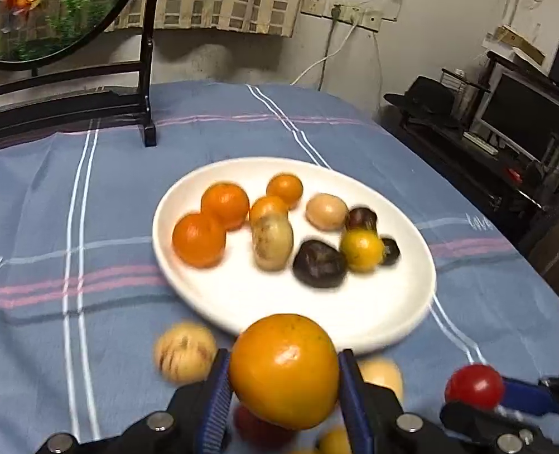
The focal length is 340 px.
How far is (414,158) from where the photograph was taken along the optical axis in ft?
1.88

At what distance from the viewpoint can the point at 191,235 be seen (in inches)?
10.13

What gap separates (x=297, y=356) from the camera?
9.4 centimetres

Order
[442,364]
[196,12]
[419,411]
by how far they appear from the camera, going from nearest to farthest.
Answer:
[419,411] < [442,364] < [196,12]

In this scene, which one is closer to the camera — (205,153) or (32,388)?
(32,388)

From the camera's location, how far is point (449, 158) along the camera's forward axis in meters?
1.07

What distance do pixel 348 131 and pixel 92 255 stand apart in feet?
1.46

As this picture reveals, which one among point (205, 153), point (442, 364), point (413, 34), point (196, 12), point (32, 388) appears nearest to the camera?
point (32, 388)

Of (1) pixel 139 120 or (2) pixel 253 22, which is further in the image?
(2) pixel 253 22

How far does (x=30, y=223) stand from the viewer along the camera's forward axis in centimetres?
28.0

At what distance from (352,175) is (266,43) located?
0.86m

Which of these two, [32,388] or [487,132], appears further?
[487,132]

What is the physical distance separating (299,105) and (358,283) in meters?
0.43

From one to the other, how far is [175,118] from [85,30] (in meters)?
0.21

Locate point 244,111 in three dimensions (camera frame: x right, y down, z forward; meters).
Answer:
(-0.058, -0.197, 0.556)

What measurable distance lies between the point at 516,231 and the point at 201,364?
3.786 feet

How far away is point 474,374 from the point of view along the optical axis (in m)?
0.14

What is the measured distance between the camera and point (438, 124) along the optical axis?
3.614 feet

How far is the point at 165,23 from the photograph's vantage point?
33.24 inches

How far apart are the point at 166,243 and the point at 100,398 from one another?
128 millimetres

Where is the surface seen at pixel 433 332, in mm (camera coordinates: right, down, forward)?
(137, 90, 270)

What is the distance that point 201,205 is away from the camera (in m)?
0.31

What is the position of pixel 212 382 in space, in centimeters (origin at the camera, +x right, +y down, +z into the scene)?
(-2.0, 4.6, 9.4)
